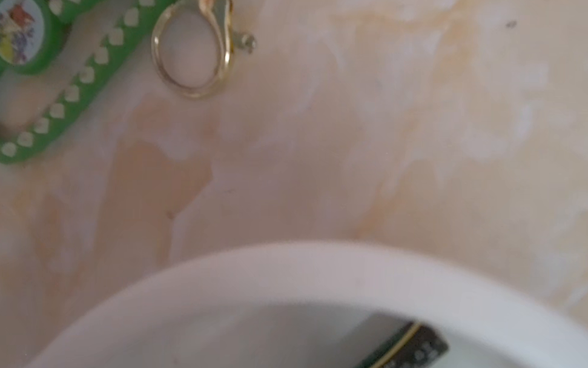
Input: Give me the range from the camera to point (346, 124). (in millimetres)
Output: Roughly 108 millimetres.
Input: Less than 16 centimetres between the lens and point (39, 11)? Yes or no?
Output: Yes.
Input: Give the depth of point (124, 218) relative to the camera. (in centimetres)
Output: Roughly 12.3 centimetres.
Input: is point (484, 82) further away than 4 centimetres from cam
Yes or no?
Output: Yes.
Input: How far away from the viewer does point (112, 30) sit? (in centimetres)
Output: Roughly 12.0 centimetres.
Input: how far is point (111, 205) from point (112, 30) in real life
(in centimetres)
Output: Roughly 4.5 centimetres.
